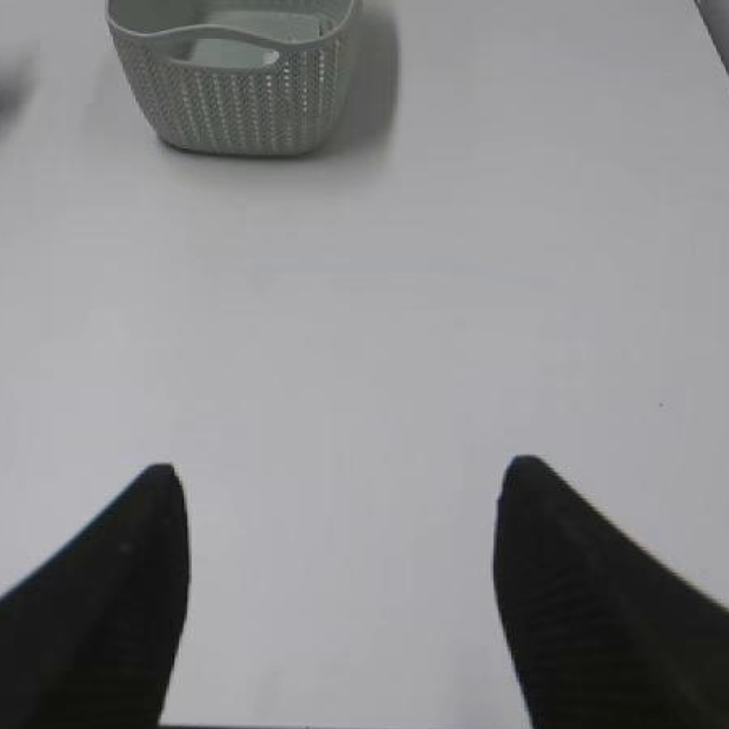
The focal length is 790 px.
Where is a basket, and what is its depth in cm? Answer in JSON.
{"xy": [229, 76], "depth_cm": 45.8}
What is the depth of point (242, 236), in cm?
47.0
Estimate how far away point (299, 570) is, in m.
0.343
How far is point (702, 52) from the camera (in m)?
0.589
